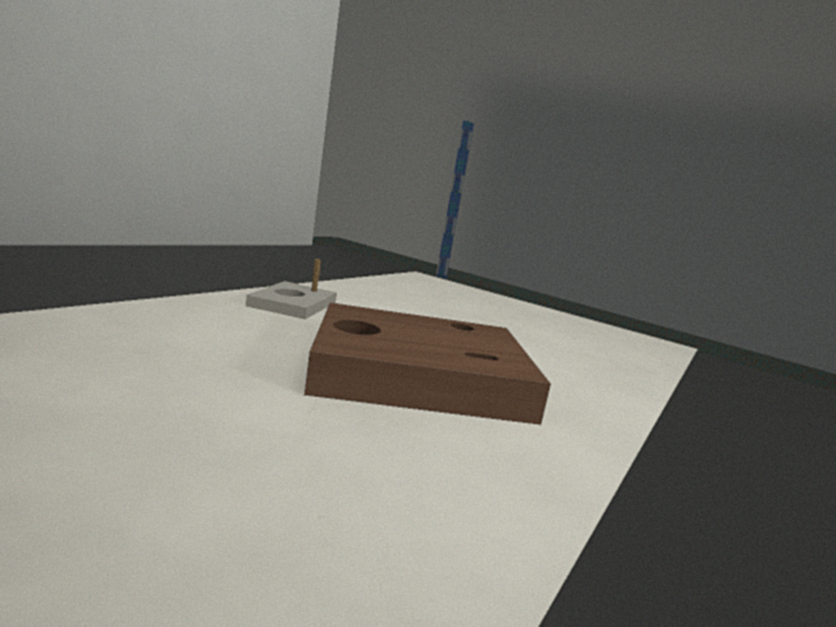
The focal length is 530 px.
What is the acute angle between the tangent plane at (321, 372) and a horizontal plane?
90 degrees

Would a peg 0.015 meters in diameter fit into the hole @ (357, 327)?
yes

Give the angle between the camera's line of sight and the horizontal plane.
14 degrees

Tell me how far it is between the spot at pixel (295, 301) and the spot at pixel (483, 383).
0.220 meters

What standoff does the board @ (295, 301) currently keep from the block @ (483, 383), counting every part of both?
0.043 meters

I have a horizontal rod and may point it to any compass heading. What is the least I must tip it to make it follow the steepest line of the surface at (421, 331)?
0 degrees

